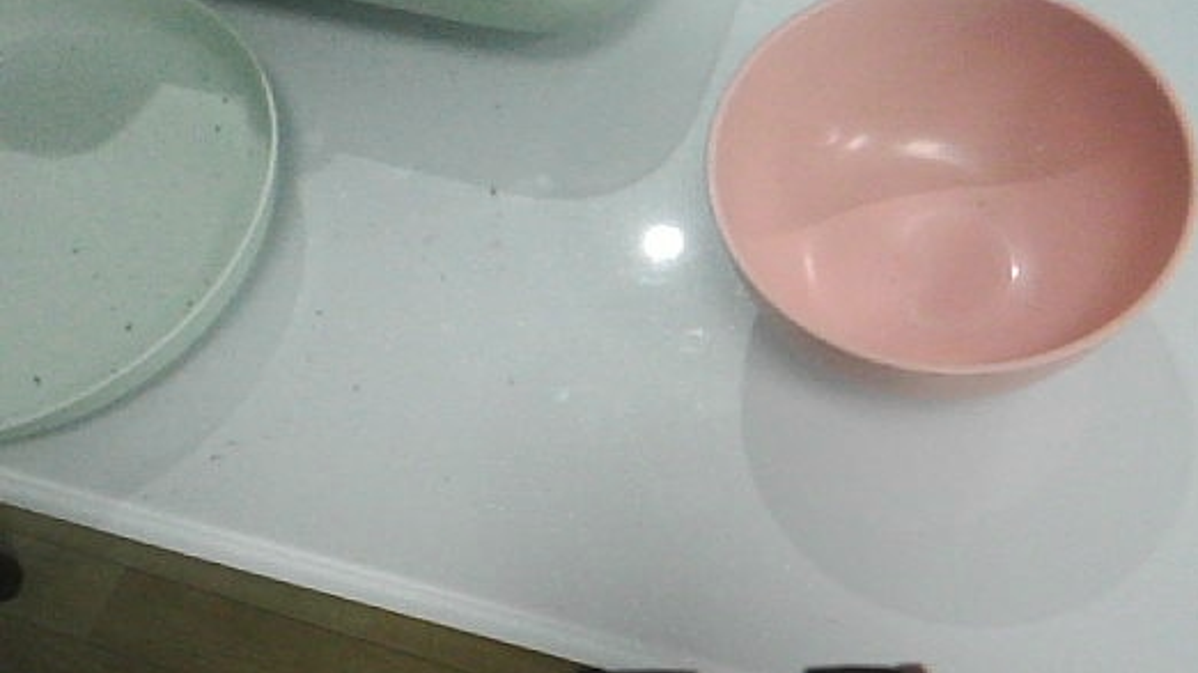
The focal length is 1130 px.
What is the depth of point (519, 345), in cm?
36.2
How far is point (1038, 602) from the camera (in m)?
0.323
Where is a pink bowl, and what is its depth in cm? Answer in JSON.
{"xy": [951, 164], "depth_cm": 37.0}
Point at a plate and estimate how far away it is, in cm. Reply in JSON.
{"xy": [141, 129], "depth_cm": 39.3}
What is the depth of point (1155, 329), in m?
0.357
